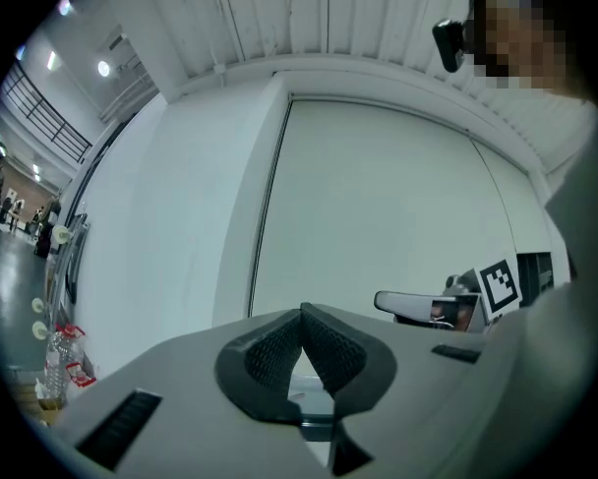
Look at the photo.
What is the depth value of the spot at (262, 104), in cm?
55.3cm.
What is the direct line distance between the blind located at (377, 211) and the spot at (283, 134), in cm?
67.0cm.
What distance separates the blind located at (377, 211) from the camera, in cm?
57.5cm.
Find the depth of the spot at (194, 167). Use cm.
47.3cm.
